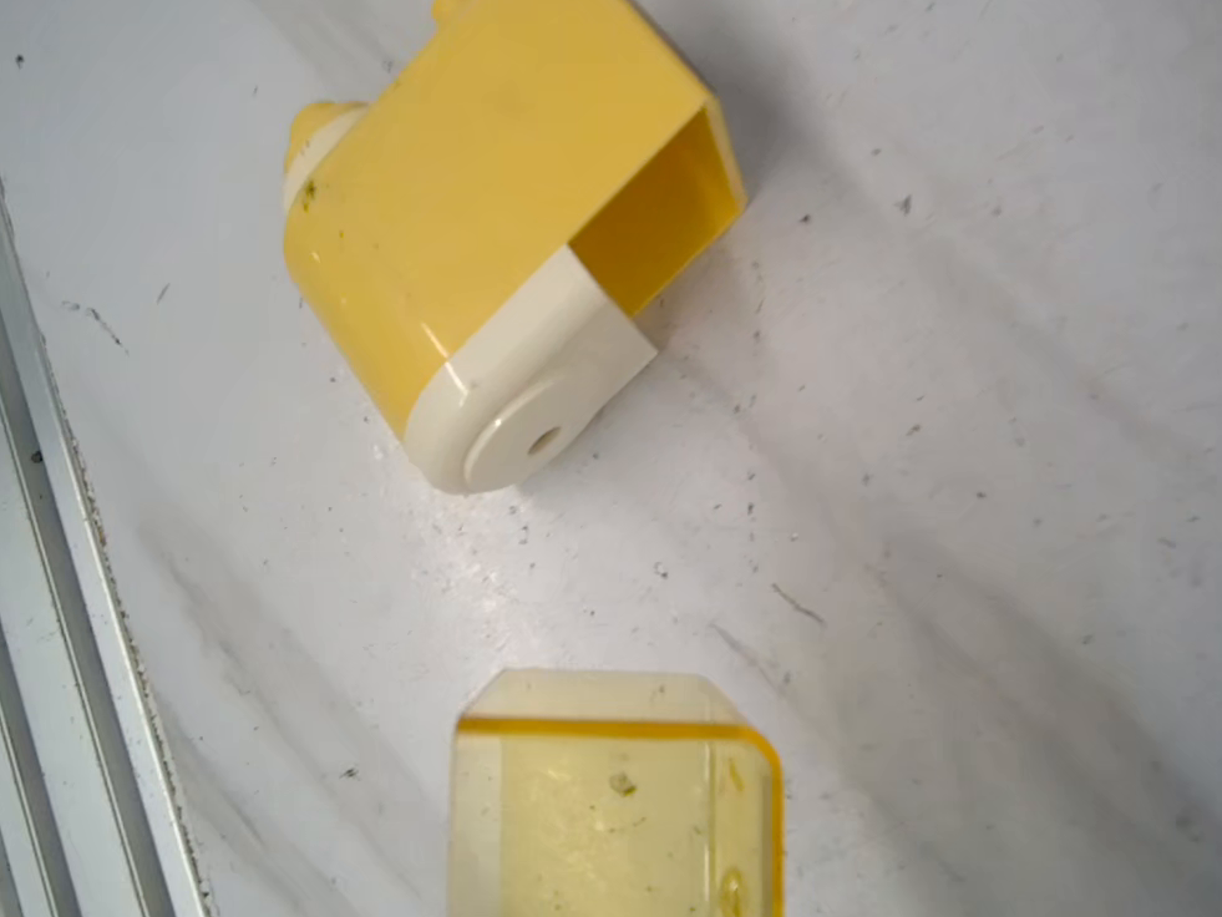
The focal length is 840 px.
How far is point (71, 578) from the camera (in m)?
0.232
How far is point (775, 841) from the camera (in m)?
0.078
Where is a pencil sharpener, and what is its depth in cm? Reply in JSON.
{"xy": [496, 226], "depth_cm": 15.0}
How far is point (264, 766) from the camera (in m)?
0.213
